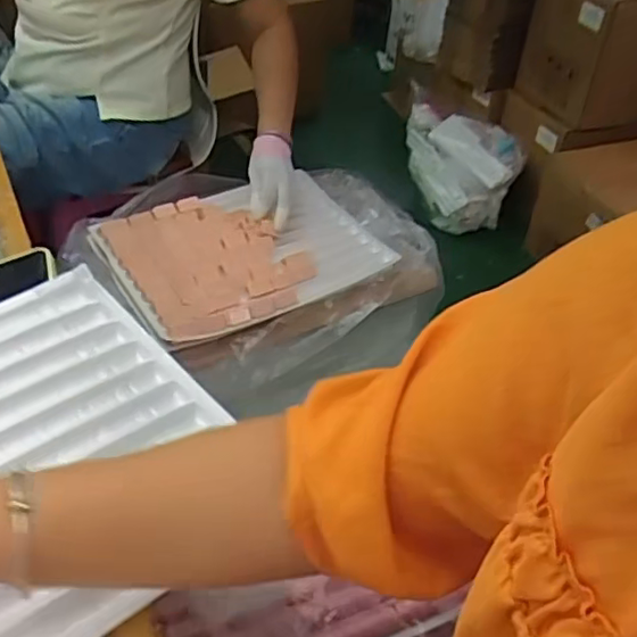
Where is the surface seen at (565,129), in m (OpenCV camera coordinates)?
(0.699, -0.535, 1.917)

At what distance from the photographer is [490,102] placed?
7.147ft

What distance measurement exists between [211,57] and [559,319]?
1.767m

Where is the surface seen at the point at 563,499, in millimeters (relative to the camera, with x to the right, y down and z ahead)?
(82, 61, 228)

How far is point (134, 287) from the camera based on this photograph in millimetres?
965

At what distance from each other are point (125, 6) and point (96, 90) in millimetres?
152

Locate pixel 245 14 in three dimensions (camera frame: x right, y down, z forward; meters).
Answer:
(-0.128, -0.531, 1.183)

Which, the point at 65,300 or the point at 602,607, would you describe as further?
the point at 65,300

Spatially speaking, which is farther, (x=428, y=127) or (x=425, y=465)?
(x=428, y=127)

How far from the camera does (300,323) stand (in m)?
0.984

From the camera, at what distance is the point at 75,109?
1.106m

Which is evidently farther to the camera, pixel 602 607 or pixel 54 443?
pixel 54 443

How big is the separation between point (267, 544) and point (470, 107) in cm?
208.6

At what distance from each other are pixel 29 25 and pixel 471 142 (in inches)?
53.66

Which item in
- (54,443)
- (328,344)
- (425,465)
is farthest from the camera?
(328,344)

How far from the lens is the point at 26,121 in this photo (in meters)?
1.073

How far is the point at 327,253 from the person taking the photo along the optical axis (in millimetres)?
1071

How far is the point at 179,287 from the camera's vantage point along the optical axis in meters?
0.964

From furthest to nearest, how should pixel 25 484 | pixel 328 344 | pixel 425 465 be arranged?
pixel 328 344
pixel 25 484
pixel 425 465

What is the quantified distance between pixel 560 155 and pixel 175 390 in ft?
5.516

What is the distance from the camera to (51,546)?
32.9cm

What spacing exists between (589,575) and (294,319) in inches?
30.20

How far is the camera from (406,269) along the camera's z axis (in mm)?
1064
